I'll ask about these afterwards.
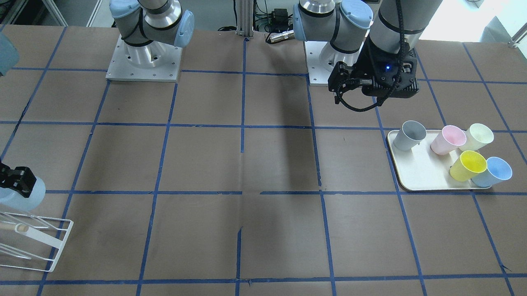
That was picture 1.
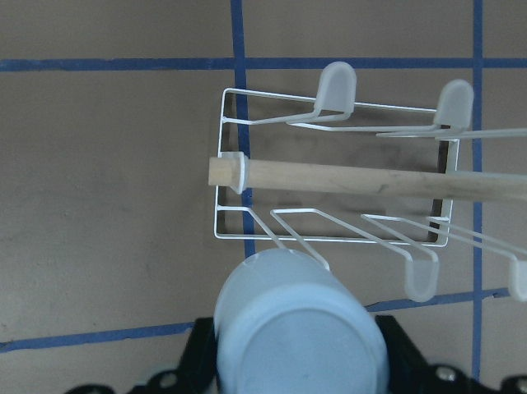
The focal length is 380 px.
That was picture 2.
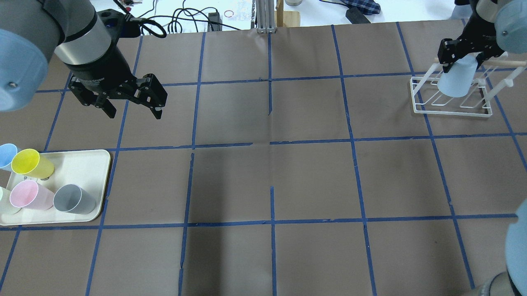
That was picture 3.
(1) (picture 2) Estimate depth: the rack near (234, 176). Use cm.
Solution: 17.4 centimetres
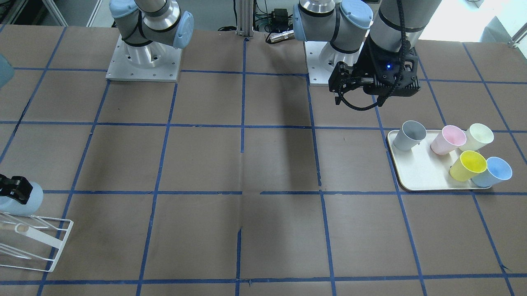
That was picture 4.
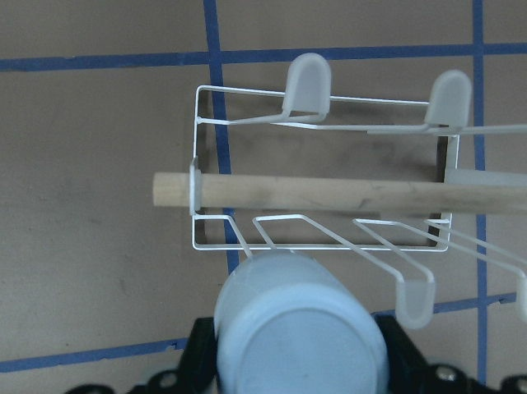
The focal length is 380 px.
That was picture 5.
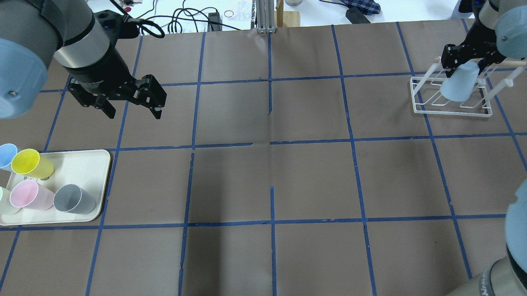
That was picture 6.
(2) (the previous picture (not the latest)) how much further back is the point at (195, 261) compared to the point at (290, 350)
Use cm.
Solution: 20.2 centimetres
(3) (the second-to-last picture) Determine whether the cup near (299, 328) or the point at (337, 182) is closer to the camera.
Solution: the cup near (299, 328)
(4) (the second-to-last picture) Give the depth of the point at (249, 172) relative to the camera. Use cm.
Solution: 32.3 centimetres
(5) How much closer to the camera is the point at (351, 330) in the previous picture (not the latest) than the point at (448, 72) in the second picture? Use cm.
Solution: 24.5 centimetres
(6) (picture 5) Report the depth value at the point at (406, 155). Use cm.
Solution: 34.4 centimetres
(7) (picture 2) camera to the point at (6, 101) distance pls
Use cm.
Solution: 31.3 centimetres
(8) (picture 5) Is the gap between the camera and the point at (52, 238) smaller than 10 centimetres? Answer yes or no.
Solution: no
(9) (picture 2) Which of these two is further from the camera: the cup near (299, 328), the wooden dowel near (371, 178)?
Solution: the wooden dowel
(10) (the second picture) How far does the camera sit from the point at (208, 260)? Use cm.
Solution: 35.3 centimetres
